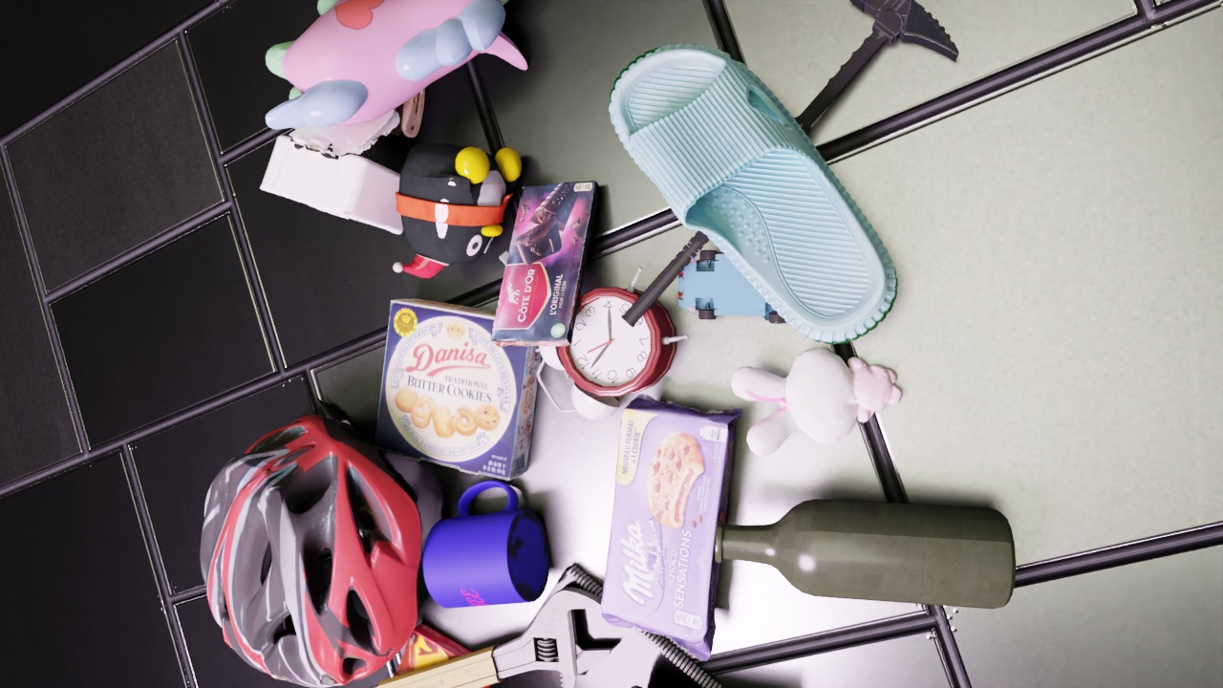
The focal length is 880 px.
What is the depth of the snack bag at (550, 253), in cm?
74.6
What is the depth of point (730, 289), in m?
0.697
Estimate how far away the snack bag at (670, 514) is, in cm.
72.4
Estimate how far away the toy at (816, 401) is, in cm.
68.6
